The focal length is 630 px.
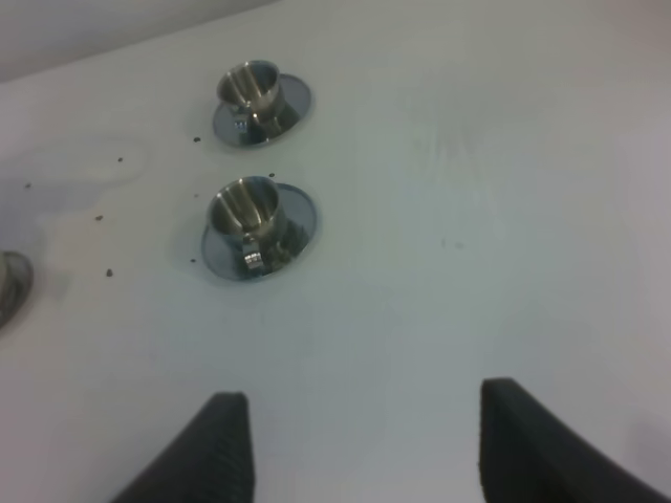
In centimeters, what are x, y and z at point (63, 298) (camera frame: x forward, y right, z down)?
(51.9, -22.0, 3.5)

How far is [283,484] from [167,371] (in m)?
0.126

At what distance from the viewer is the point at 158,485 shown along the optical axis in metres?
0.085

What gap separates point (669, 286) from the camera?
0.396 metres

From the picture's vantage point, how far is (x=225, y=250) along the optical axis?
484 millimetres

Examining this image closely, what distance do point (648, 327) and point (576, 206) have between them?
0.338 ft

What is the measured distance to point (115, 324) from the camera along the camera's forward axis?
48.8 cm

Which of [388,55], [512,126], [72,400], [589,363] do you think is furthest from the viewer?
[388,55]

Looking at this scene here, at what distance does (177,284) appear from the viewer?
0.497 meters

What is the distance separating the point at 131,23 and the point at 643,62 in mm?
539

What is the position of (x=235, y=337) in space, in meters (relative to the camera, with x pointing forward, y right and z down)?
(0.453, -0.070, 0.059)

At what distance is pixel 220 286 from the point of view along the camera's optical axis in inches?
19.11

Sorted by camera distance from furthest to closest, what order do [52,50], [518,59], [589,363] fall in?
[52,50], [518,59], [589,363]

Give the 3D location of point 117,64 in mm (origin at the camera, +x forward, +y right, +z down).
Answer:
(722, -244, -216)

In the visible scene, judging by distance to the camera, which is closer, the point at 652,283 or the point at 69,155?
the point at 652,283

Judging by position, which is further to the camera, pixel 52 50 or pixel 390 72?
pixel 52 50

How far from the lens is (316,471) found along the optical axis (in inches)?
14.91

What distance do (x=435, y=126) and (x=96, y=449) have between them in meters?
0.358

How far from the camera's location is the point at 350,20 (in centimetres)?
66.2

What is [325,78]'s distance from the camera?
2.010ft

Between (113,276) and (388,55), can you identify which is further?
(388,55)

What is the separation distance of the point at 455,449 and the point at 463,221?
17.1 cm

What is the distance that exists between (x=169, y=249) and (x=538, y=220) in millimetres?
291
